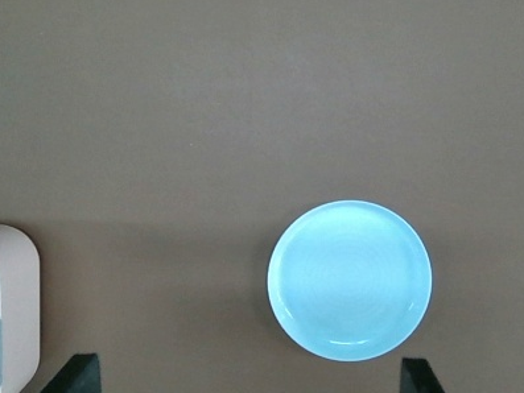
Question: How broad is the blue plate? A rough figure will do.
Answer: 18 centimetres

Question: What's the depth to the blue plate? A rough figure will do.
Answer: 59 centimetres

